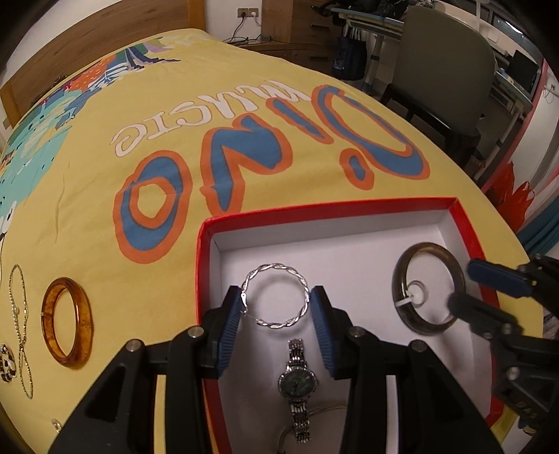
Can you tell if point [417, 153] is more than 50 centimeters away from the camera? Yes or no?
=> no
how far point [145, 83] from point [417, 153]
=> approx 58.8 centimeters
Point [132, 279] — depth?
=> 12.9 centimeters.
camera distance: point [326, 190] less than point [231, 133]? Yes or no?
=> yes
